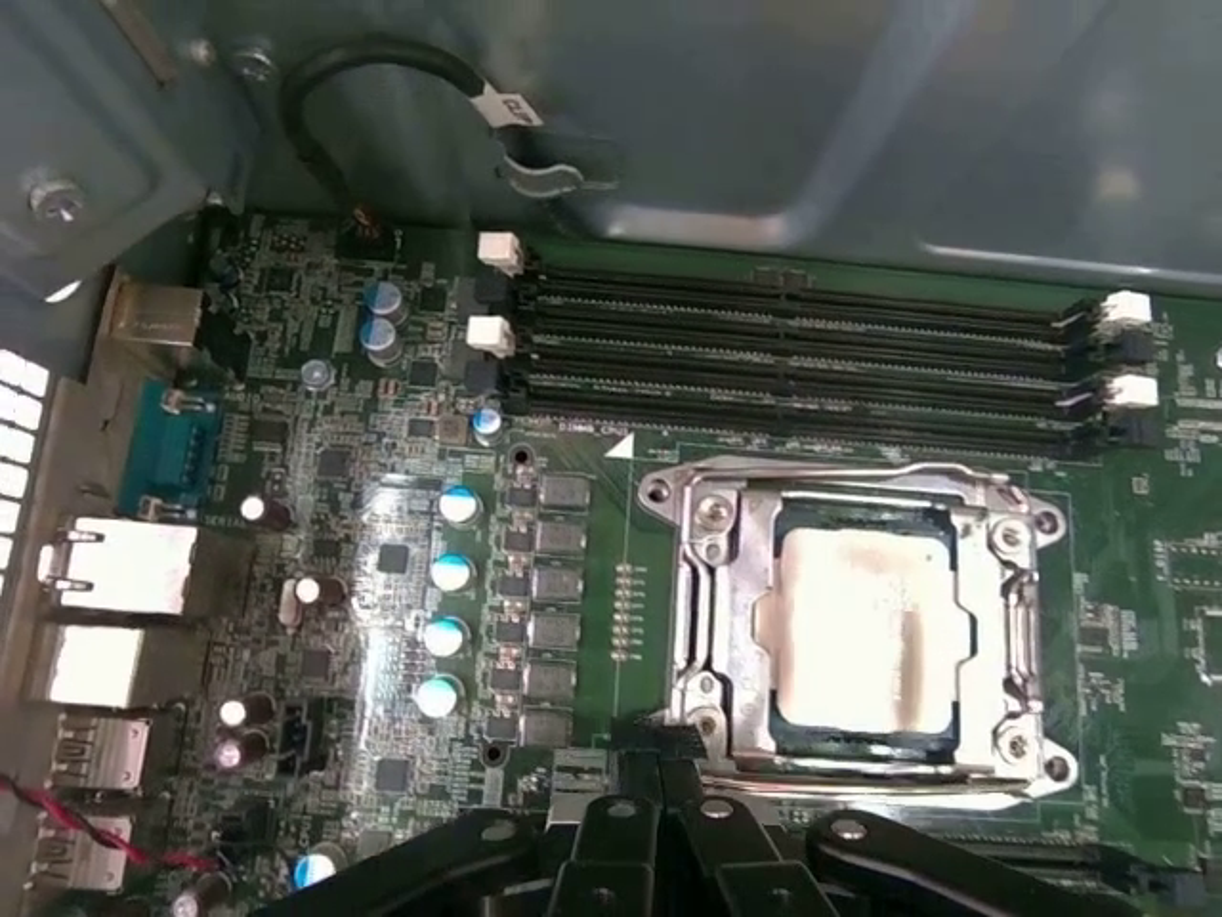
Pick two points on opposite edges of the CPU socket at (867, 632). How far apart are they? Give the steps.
True span ~ 8.4 cm
Edges: (672, 626), (1038, 639)
Span in pixels = sqrt((1038 - 672)**2 + (639 - 626)**2) = 366 px
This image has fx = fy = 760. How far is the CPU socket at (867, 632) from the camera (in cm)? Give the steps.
Depth = focal length * true span / span in pixels = 760 * 8.4 / 366 = 17.4 cm
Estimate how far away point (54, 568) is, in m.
0.139
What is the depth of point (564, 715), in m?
0.162
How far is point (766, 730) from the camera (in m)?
0.162
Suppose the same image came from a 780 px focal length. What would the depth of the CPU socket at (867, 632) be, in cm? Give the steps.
Depth = focal length * true span / span in pixels = 780 * 8.4 / 366 = 17.9 cm
